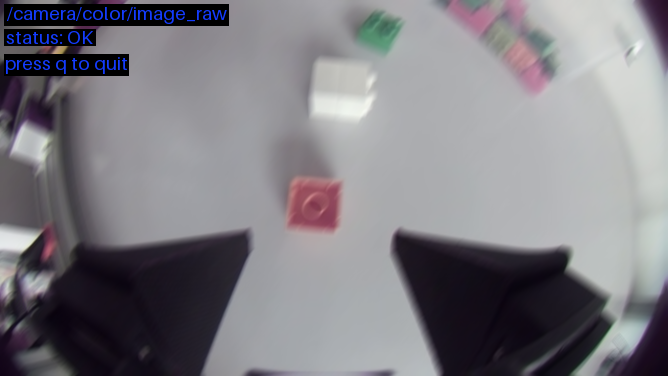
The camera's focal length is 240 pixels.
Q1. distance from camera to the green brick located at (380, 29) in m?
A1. 0.177 metres.

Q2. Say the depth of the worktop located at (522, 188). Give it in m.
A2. Estimated at 0.169 metres.

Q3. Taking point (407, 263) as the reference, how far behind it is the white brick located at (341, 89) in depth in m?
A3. Around 0.051 metres, I think.

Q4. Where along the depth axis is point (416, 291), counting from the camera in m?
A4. Estimated at 0.089 metres.

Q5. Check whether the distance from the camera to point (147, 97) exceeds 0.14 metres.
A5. yep

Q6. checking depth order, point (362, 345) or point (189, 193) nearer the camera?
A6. Point (362, 345) is the nearer one.

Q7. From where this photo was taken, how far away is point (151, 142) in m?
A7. Roughly 0.176 metres from the viewpoint.

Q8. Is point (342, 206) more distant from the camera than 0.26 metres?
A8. nope

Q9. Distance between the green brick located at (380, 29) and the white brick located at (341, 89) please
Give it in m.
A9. Estimated: 0.085 metres.

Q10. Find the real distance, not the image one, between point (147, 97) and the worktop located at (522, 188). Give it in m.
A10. Somewhere around 0.384 metres.

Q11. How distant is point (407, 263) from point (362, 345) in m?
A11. It's about 0.100 metres.

